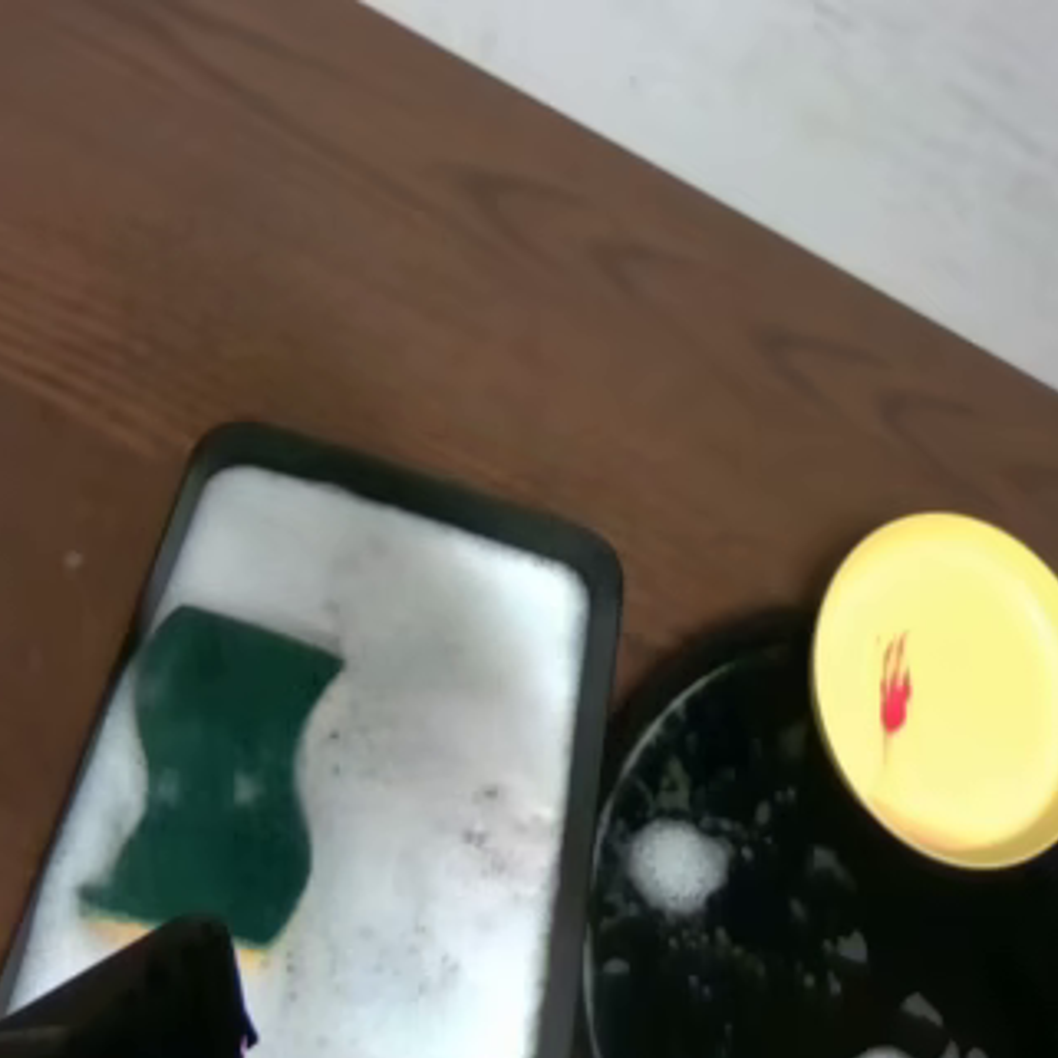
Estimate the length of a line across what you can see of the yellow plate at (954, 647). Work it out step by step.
Real span ≈ 18.7 cm
Edge pixels: (959, 515), (959, 865)
Span in the image = 865 − 515 = 350 px
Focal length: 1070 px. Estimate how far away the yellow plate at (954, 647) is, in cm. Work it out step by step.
Distance = focal length × real span / span in the image = 1070 × 18.7 / 350 = 57.2 cm
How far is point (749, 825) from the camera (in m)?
0.495
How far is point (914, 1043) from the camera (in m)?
0.484
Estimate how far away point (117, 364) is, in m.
0.463
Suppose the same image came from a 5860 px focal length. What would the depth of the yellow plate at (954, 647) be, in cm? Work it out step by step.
Distance = focal length × real span / span in the image = 5860 × 18.7 / 350 = 313.1 cm
